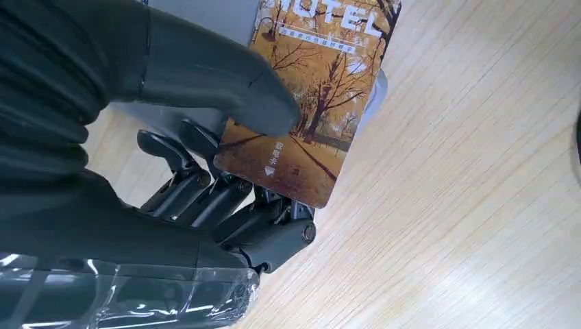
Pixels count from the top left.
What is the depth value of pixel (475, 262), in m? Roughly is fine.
around 0.23 m
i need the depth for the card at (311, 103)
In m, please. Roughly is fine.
around 0.12 m
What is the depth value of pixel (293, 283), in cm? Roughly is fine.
around 22 cm
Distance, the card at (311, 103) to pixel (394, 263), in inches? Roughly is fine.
around 6 in
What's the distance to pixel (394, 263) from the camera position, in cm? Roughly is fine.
around 22 cm
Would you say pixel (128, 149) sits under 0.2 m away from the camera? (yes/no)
yes
